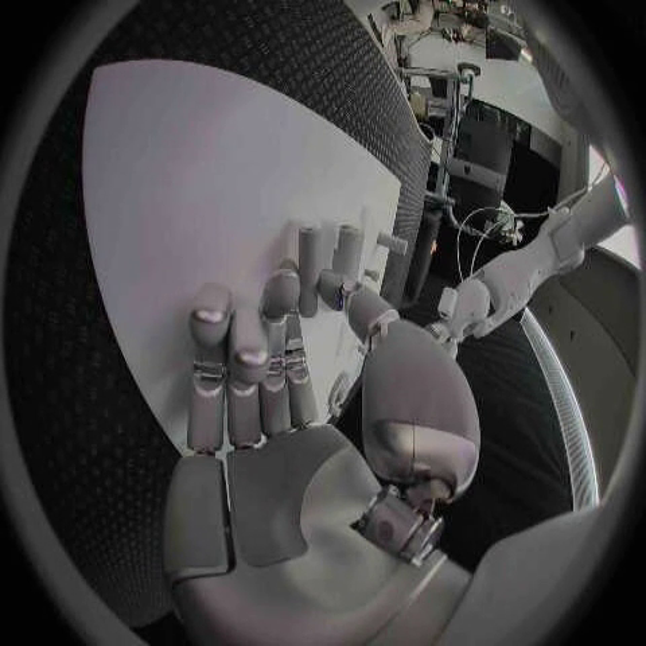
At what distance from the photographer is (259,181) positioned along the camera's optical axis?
8.6 cm

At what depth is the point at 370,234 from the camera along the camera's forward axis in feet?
0.729

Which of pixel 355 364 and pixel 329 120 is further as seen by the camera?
pixel 355 364

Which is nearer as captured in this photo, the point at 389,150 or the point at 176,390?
the point at 176,390

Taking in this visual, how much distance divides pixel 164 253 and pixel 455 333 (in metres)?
0.452

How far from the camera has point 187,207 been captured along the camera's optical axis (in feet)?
0.207

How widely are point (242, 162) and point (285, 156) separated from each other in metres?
0.030

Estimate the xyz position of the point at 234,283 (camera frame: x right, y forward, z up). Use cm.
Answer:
(-4.8, 9.8, 1.8)

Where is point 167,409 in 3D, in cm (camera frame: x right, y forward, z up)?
(-9.0, 8.1, -4.2)

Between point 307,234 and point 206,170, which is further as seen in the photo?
point 307,234

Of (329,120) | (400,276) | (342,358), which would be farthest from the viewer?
(400,276)

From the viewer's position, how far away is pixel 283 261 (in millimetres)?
121

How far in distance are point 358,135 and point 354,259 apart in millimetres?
112

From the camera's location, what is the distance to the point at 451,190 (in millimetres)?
798

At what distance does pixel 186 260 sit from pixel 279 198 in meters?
0.062

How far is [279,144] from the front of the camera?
8.6cm

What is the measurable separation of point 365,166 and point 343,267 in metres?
0.103

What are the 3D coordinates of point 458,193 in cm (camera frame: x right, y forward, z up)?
(82.1, 77.0, 60.4)

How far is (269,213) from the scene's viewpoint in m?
0.100

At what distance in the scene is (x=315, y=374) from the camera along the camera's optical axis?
0.754ft

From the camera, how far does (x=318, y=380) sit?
24.4cm

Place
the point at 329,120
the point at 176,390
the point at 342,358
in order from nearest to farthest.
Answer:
1. the point at 176,390
2. the point at 329,120
3. the point at 342,358

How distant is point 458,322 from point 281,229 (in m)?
0.377
